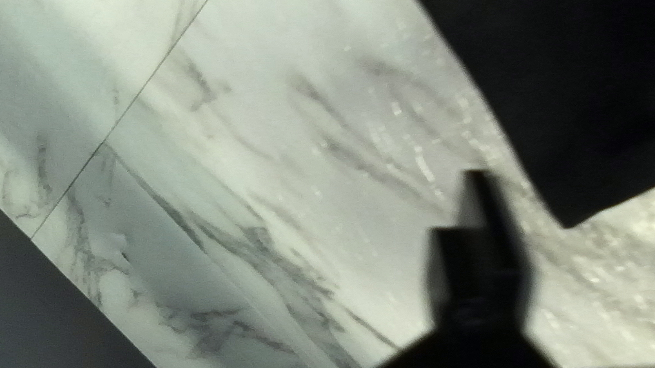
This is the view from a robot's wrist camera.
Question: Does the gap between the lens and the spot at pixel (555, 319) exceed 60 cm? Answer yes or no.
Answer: no

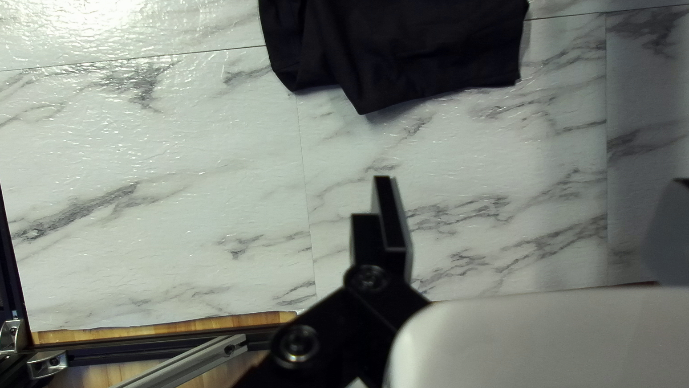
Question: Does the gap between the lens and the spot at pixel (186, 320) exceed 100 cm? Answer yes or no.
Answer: no

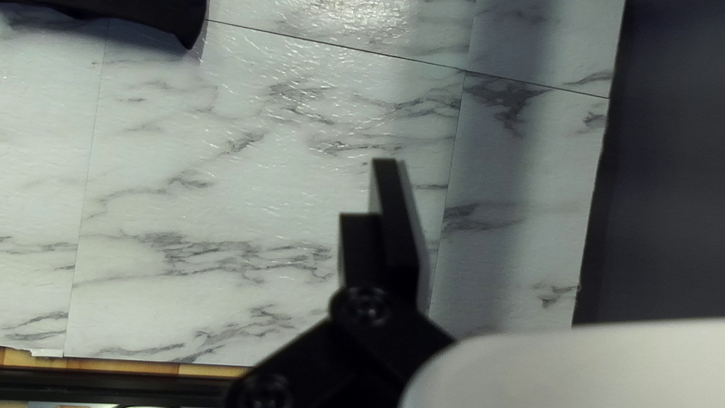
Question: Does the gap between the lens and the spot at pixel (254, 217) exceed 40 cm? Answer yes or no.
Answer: yes

